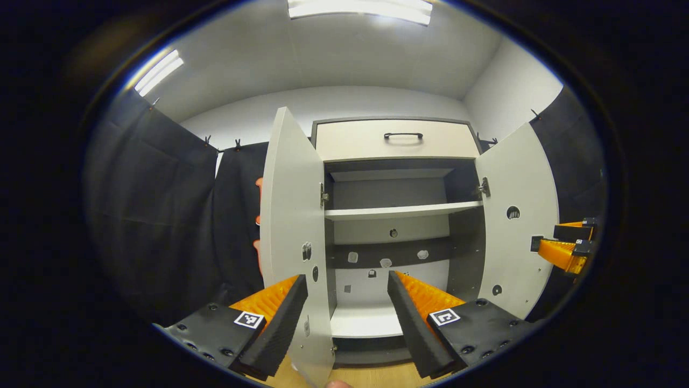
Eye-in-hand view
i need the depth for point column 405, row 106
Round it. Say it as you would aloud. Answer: One hundred fifty-three centimetres
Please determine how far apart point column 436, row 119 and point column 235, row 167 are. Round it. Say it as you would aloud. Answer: Ninety-seven centimetres
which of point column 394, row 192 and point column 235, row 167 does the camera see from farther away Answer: Point column 235, row 167
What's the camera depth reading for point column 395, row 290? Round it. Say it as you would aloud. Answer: Twelve centimetres
